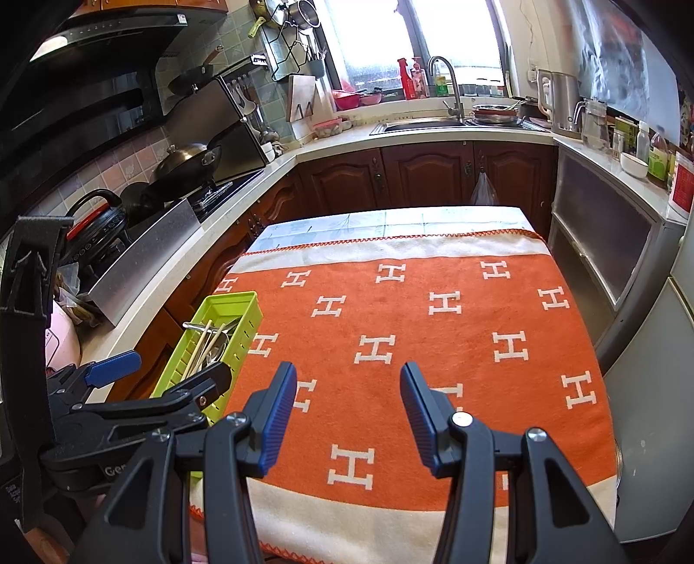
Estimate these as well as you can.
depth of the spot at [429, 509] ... 17.9 centimeters.
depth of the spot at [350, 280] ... 44.3 centimeters.
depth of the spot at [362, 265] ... 46.5 centimeters.
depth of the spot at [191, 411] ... 9.3 centimeters.
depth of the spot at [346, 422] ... 27.0 centimeters.
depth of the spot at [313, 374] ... 32.7 centimeters.
